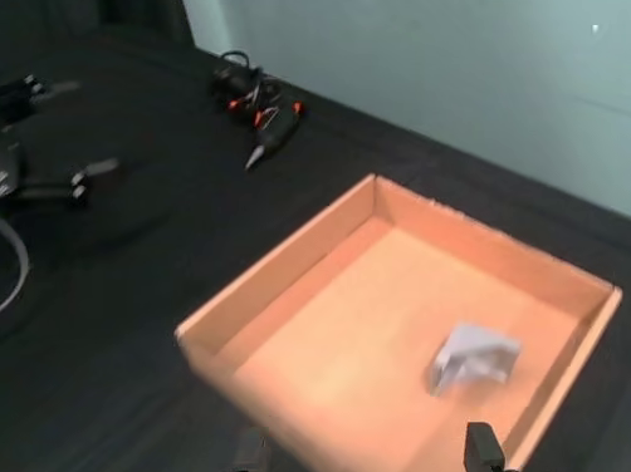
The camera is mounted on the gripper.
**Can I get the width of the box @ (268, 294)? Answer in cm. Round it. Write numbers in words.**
Twenty centimetres

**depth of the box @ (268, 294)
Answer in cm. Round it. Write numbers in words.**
Thirty-six centimetres

